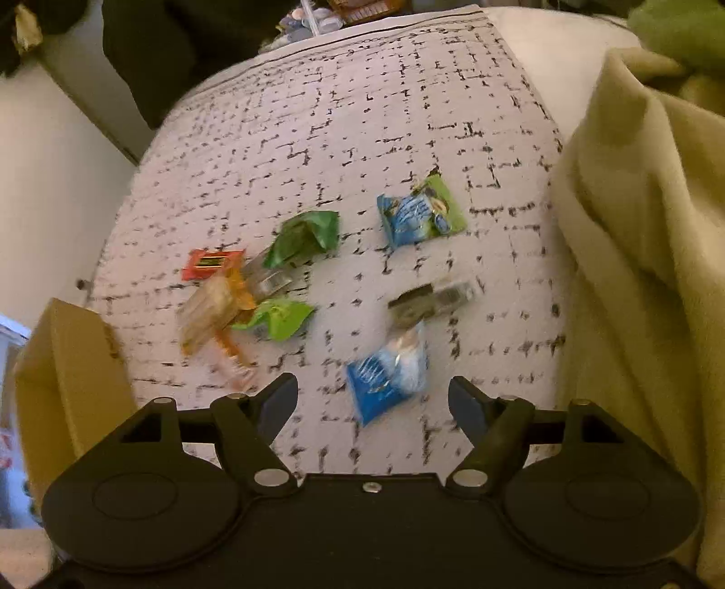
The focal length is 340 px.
### From the camera, how far is the point at (447,259), in centimetres? Return JSON.
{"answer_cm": 21}

### What distance separates the point at (146,112) from the camera, in centimetres? Return JSON.
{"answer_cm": 51}

### distance from camera to the point at (236,263), in centimetres? Return JSON.
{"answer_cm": 27}

### camera distance: the point at (224,84) less than the point at (141,276)? Return JSON.
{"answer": false}

### the depth at the point at (540,328), in centimetres? Return JSON.
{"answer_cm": 18}

